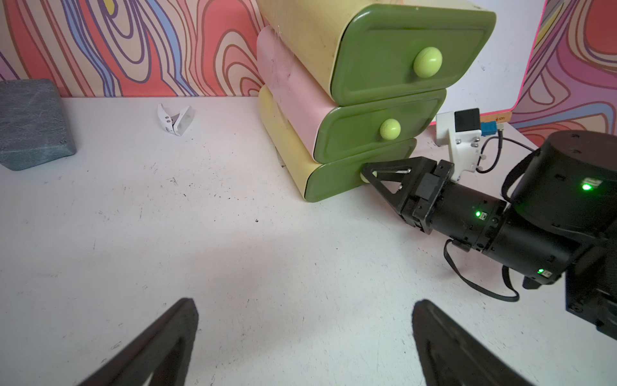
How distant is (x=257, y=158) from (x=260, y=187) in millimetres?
58

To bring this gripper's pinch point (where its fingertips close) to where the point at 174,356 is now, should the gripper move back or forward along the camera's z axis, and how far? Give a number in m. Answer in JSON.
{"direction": "back", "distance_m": 0.019}

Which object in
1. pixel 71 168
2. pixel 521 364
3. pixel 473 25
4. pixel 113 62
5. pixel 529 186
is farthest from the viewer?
pixel 113 62

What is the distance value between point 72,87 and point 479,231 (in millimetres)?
664

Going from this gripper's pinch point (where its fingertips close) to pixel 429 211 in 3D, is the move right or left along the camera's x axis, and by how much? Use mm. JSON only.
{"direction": "right", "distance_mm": 125}

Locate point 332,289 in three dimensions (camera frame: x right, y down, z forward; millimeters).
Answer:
(27, 110, 255)

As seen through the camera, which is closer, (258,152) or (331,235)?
(331,235)

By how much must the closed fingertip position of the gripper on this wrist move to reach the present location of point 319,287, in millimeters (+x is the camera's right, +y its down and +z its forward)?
(11, 57, 158)

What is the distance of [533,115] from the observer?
1.954ft

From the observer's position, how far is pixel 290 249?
27.6 centimetres

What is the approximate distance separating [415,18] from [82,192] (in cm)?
41.3

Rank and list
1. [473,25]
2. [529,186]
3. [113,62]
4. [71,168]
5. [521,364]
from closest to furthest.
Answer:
[529,186]
[473,25]
[521,364]
[71,168]
[113,62]

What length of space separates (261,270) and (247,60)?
1.312ft

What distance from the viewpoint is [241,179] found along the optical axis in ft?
1.08

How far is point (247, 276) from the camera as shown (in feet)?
0.82

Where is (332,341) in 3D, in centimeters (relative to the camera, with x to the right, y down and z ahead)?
(2.4, 14.8, 22.4)

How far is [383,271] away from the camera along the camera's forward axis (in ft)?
0.91

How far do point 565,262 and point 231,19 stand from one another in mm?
548

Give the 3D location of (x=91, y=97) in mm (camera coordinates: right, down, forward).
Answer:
(-390, -153, 385)

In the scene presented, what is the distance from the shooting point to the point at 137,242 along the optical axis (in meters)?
0.25

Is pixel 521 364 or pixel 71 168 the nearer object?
pixel 521 364

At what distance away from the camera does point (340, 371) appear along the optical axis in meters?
0.21

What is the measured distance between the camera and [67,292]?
21.3cm

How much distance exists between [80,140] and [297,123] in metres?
0.34

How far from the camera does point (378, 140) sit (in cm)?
27.8

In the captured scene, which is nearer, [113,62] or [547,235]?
[547,235]

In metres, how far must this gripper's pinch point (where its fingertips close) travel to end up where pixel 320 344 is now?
0.16
